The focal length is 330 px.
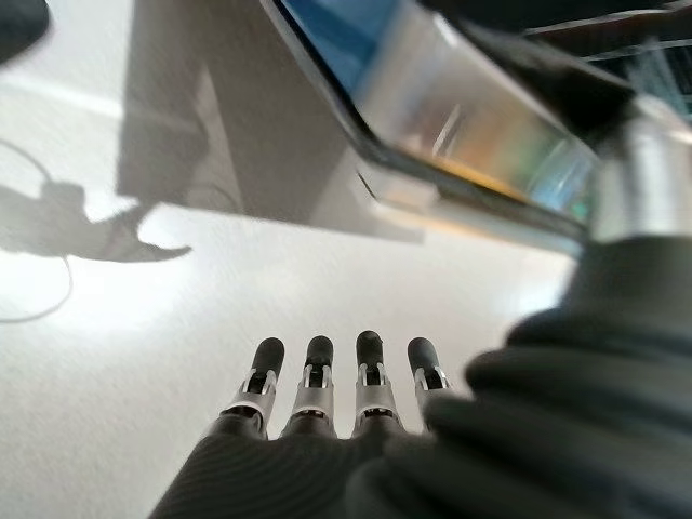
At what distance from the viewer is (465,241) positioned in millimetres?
872
